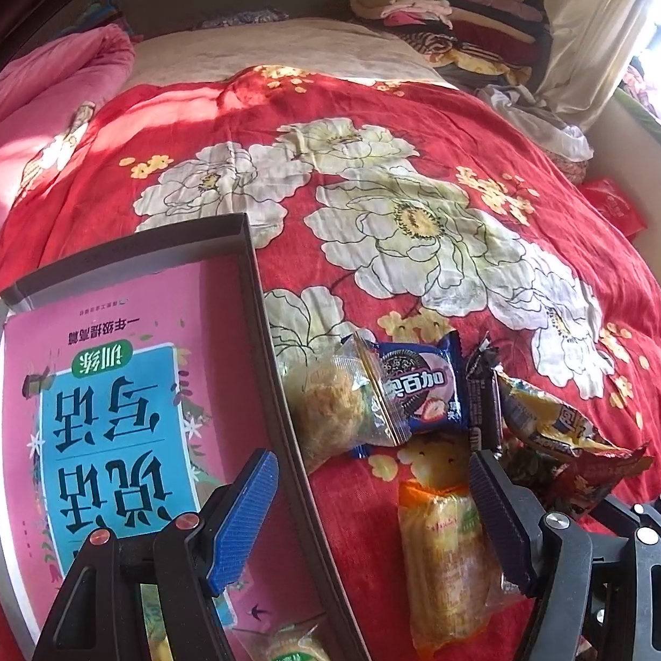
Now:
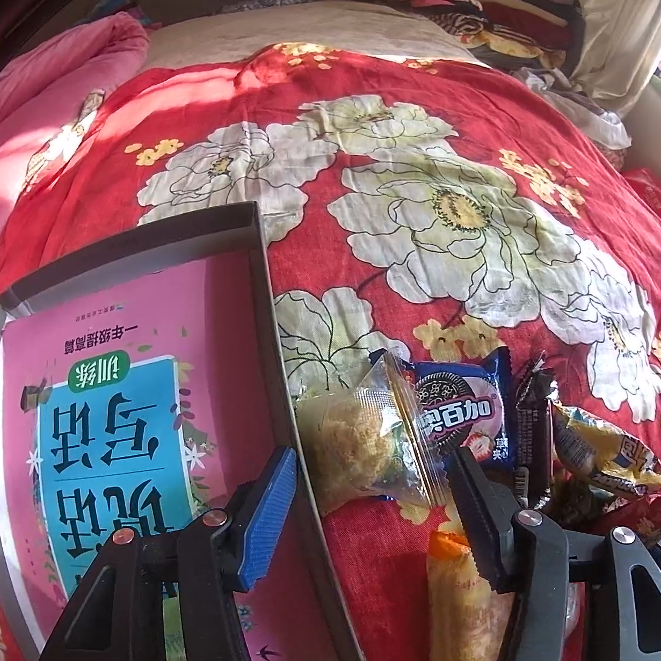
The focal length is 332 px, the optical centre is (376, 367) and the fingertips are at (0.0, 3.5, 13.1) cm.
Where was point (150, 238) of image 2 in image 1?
[147, 243]
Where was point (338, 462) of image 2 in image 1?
[318, 417]
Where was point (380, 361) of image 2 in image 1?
[350, 339]
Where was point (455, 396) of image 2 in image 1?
[413, 368]
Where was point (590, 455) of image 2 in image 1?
[531, 420]
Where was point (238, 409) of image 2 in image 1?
[231, 386]
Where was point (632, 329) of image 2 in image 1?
[577, 319]
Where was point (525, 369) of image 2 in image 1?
[475, 350]
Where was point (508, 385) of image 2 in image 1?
[460, 363]
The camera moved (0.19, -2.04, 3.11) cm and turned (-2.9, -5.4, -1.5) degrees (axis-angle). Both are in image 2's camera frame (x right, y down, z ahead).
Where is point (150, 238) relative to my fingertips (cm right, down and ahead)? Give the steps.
Match in image 1: (147, 243)
Lens distortion: large, but it has little effect on this depth
Corrected for the turn = (147, 243) rotated by (2.9, 5.4, 1.5) degrees = (190, 226)
Parallax in x = 190 − 150 = 40 px
Pixels from centre = 190 − 376 = -186 px
Depth = (focal length × move right − pixels from centre × move ahead) ÷ parallax = (332 × 0.19 − (-186) × 3.11) ÷ 40 = (63.08 − (-578.46)) ÷ 40 = 641.54 ÷ 40 = 16.0 cm
Right of the camera ≈ -14.1 cm
Down from the camera ≈ -8.0 cm
From the fingertips = (right, down, depth) − fingertips = (-14.1, -8.0, 16.0) − (0.0, 3.5, 13.1) = (-14.1, -11.5, 2.9) cm
Would closing now pinch that exact spot? no
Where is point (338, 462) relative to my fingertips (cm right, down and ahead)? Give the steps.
Match in image 1: (318, 417)
Lens distortion: small
Corrected for the turn = (318, 417) rotated by (2.9, 5.4, 1.5) degrees = (349, 398)
Parallax in y = 398 − 462 = -64 px
Pixels from centre = 398 − 367 = 31 px
Depth = (focal length × move down − pixels from centre × move ahead) ÷ parallax = (332 × (-2.04) − 31 × 3.11) ÷ (-64) = (-677.28 − 96.41) ÷ (-64) = -773.69 ÷ (-64) = 12.1 cm
Right of the camera = (x − centre x) × depth ÷ focal length = (338 − 376) × 12.1 ÷ 332 = -1.4 cm
Down from the camera = (y − centre y) × depth ÷ focal length = (462 − 367) × 12.1 ÷ 332 = 3.5 cm
From the fingertips = (right, down, depth) − fingertips = (-1.4, 3.5, 12.1) − (0.0, 3.5, 13.1) = (-1.4, 0.0, -1.0) cm
Would closing now pinch that exact spot? yes
